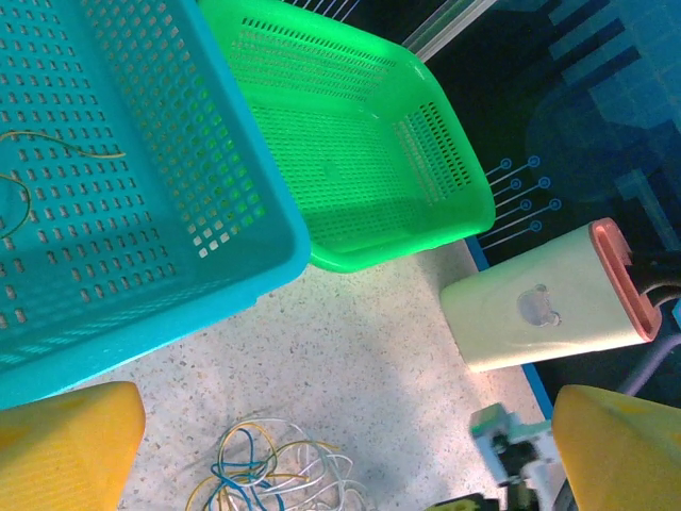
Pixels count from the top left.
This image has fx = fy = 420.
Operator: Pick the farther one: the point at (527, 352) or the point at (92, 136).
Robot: The farther one is the point at (527, 352).
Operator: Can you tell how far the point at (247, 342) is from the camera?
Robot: It's roughly 34.3 cm from the lens.
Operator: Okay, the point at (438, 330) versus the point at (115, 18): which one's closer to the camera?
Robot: Closer: the point at (115, 18)
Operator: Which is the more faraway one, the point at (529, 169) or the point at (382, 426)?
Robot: I'd go with the point at (529, 169).
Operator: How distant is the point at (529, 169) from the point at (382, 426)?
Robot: Approximately 45.7 cm.
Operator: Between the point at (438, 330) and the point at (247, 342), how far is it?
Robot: That's roughly 27.2 cm.
